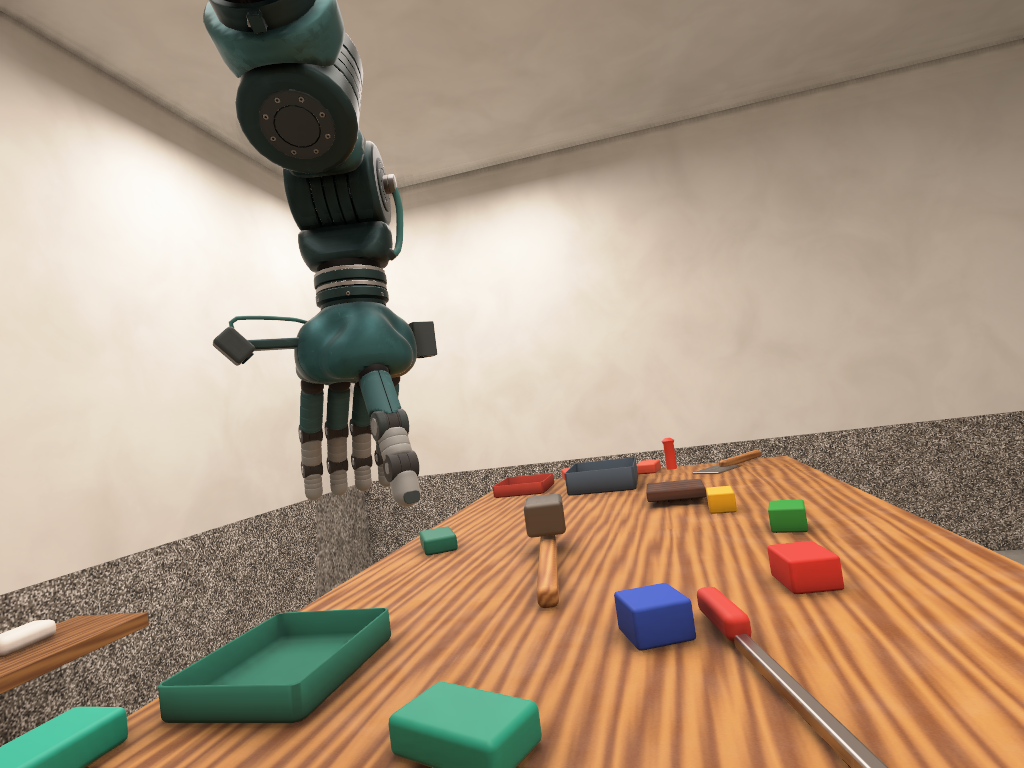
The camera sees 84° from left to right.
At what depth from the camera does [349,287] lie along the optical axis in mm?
452

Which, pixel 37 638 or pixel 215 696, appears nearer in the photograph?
pixel 215 696

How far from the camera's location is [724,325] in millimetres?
3244

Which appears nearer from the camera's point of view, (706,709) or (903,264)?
(706,709)

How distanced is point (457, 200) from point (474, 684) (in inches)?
136.49

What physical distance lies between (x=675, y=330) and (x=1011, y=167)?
1854 mm

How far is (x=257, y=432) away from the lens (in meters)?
2.841

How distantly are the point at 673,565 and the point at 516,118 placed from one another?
2.833 m

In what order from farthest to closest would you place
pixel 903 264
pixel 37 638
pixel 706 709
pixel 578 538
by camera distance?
pixel 903 264 → pixel 37 638 → pixel 578 538 → pixel 706 709

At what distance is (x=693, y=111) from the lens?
10.604 ft

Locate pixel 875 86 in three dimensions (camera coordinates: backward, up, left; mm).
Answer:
(-3078, 1619, -1979)

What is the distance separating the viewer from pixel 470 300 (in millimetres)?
3611

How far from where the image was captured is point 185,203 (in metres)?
2.587

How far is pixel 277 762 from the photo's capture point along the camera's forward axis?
0.428 m

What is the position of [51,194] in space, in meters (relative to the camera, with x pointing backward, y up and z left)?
(-1.985, 0.665, 1.617)

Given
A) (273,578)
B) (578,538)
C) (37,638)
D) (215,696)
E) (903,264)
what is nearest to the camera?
(215,696)

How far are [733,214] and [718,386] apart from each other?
0.990 meters

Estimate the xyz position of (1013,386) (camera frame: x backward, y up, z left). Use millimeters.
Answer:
(-2906, -13, -2577)

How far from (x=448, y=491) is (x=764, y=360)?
205.5cm

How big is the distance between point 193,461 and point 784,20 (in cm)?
323.1

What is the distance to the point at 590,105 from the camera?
301.7cm

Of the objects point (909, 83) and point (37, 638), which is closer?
point (37, 638)

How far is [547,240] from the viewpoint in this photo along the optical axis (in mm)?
3498
